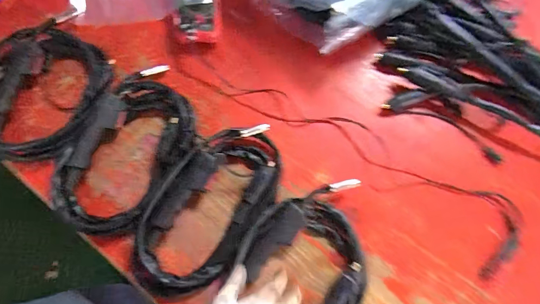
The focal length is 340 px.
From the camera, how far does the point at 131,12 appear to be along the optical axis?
0.827 meters

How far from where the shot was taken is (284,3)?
2.318 feet

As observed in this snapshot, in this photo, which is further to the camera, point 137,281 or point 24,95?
point 24,95

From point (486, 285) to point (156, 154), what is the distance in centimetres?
66.5

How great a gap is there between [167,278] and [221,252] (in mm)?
98

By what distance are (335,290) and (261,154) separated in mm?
274

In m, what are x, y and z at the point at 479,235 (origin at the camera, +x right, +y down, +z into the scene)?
(0.398, 0.159, 0.646)

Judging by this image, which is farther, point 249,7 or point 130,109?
point 249,7

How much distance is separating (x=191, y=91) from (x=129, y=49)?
17.4 cm

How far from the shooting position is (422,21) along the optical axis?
2.420 ft

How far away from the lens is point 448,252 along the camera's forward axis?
642 millimetres

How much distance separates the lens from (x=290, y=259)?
2.068 feet

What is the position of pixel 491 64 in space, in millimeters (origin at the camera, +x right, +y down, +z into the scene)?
(478, -188, 734)

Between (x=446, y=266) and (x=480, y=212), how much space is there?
0.418ft

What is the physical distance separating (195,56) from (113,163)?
0.275m

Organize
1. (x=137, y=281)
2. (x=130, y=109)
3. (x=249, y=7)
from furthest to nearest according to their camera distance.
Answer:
(x=249, y=7), (x=130, y=109), (x=137, y=281)

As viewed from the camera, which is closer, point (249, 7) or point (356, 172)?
point (356, 172)

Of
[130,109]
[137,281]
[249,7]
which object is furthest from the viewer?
[249,7]

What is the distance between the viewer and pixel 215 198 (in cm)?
64.7

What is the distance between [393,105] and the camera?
72.4 centimetres

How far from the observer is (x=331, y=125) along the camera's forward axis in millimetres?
700

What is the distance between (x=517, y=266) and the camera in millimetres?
622

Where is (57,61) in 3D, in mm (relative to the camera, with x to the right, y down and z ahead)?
(-438, -186, 706)
